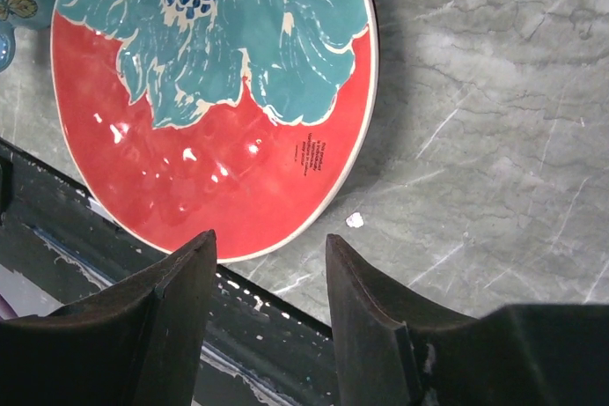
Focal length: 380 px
* **forward gap from the gripper tips along the approach axis to the blue mug:** 17 centimetres.
* **lateral correction for the blue mug:** Left.
